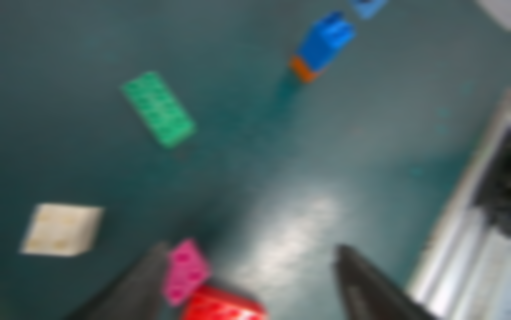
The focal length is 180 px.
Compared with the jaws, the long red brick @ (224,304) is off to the left.
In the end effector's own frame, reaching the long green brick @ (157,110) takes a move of nine centimetres left, five centimetres up and ten centimetres forward.
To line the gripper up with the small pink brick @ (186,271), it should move five centimetres left and five centimetres down.
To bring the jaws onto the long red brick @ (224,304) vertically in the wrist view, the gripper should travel seven centimetres down.
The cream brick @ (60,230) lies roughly fourteen centimetres from the fingertips.
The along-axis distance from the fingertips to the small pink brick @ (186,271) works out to two centimetres.
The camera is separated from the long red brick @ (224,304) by fourteen centimetres.
